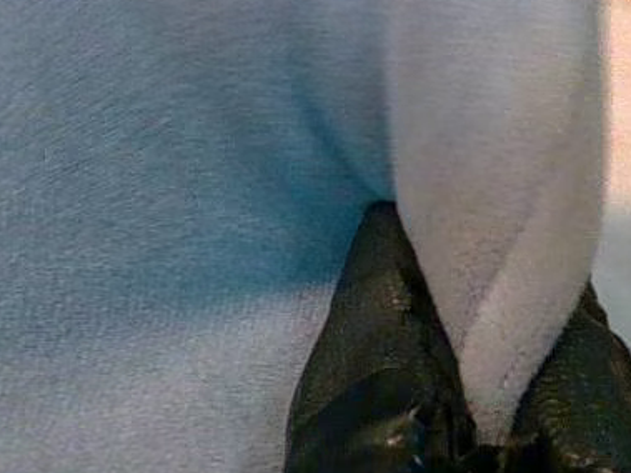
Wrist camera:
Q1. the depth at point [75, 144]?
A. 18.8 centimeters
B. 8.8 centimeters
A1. B.

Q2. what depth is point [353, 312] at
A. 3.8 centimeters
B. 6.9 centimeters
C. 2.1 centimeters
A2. B.

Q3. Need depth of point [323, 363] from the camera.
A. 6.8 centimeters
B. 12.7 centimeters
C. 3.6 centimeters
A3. A.

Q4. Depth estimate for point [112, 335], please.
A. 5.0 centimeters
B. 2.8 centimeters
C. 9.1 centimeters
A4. C.

